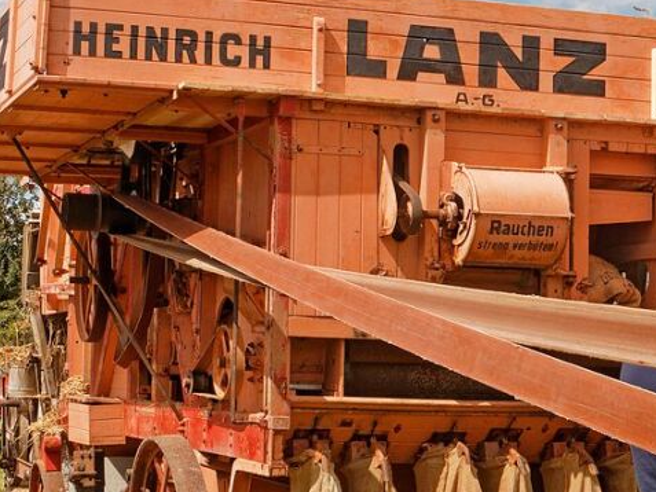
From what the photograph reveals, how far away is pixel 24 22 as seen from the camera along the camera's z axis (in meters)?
6.63

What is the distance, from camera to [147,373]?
9257 millimetres

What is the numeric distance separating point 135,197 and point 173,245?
0.86 meters

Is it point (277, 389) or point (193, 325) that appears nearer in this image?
point (277, 389)

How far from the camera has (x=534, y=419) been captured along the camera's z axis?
651 centimetres

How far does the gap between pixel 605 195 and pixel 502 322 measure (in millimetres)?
3410

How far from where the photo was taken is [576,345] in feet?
11.0

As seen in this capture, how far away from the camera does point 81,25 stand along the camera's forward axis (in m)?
6.30

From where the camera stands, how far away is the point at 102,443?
8228 millimetres

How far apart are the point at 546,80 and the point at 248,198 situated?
155 cm

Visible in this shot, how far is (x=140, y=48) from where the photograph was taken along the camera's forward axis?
6.37 m

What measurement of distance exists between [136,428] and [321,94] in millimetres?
2713

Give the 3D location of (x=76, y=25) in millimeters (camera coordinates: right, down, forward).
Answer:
(-1081, -954, 6297)

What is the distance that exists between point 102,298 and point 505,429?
3809 millimetres

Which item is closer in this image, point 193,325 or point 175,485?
point 175,485

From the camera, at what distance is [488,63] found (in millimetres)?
6731

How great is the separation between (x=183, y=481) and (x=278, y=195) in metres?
1.33

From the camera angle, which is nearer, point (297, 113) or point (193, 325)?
point (297, 113)

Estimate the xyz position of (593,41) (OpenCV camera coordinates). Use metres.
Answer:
(1.30, -1.00, 6.87)

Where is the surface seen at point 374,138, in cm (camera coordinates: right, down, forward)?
(22, -50, 663)

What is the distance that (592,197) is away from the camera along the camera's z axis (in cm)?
702
